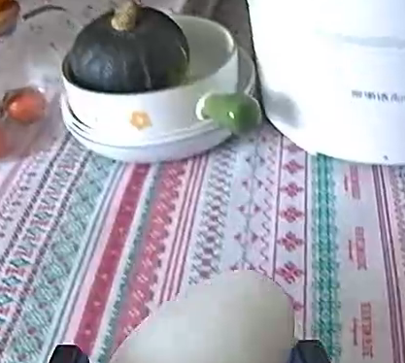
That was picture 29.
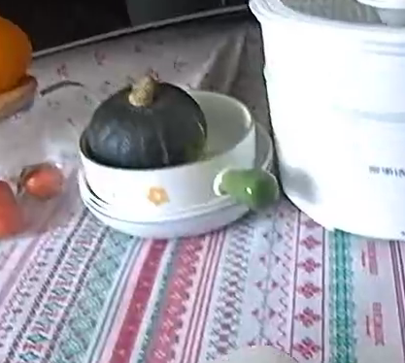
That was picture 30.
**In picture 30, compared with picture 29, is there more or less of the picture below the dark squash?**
less

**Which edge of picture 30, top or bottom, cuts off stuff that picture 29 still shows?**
bottom

